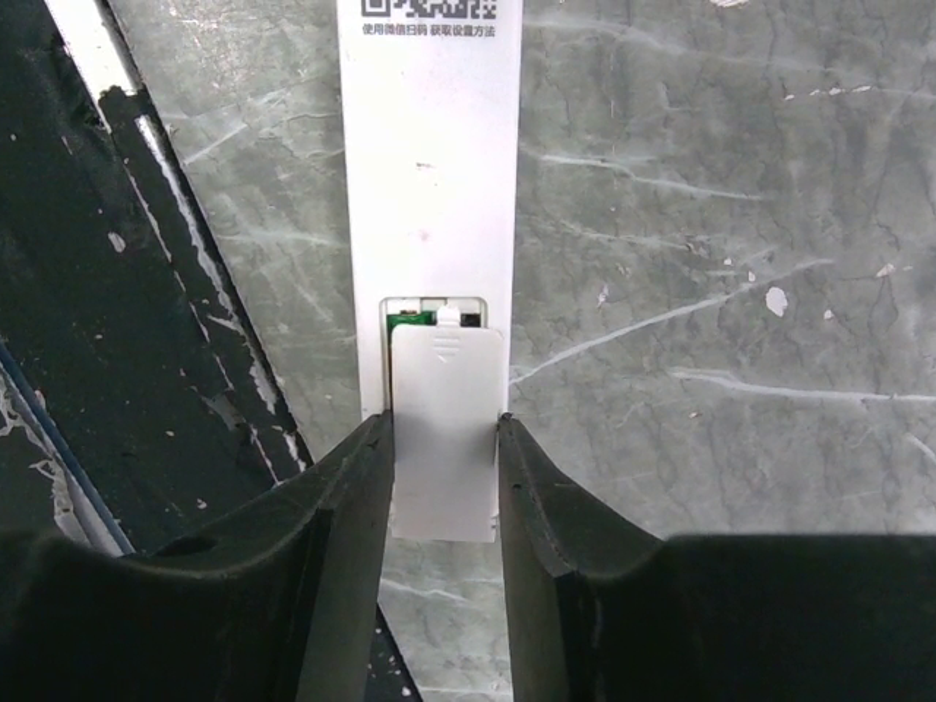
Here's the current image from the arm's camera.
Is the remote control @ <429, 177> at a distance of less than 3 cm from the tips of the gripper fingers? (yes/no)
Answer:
No
